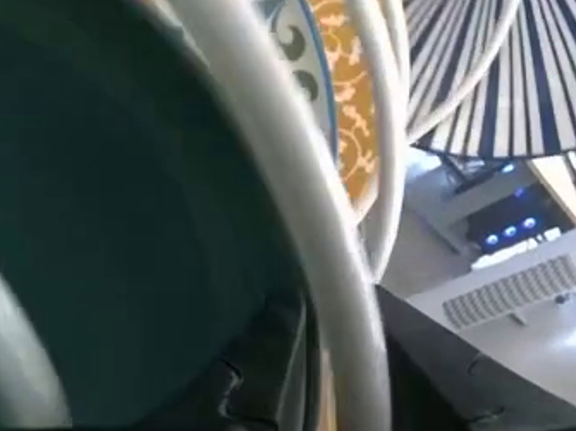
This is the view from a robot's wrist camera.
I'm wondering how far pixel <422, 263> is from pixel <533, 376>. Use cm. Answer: 104
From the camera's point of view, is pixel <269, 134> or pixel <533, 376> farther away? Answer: pixel <533, 376>
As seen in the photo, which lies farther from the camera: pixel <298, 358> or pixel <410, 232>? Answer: pixel <410, 232>
